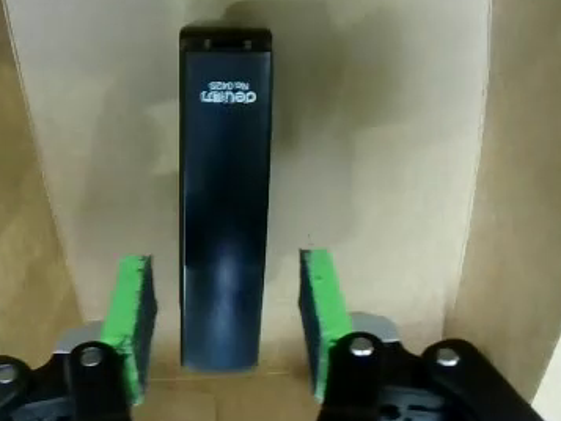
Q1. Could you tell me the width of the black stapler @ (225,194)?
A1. 2.8 cm

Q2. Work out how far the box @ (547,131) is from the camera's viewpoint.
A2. 16.4 cm

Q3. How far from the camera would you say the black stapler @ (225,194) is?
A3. 17.7 cm

